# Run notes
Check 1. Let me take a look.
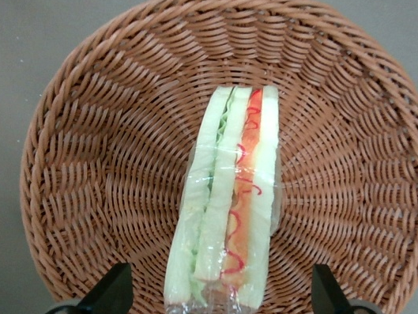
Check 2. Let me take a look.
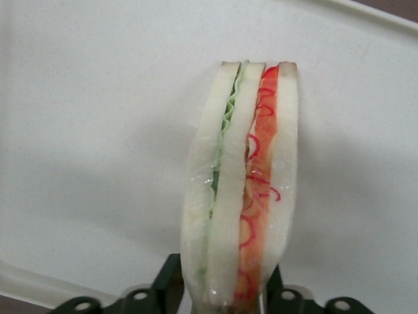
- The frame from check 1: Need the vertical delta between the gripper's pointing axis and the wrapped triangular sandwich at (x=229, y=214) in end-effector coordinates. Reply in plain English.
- Shift 29 millimeters up to line up.
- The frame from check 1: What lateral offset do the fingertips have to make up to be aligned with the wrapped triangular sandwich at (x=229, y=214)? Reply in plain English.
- Maybe 3 millimeters to the right.
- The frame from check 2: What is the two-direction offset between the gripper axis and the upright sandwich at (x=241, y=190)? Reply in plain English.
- Move the gripper 9 millimeters to the right and 47 millimeters up.
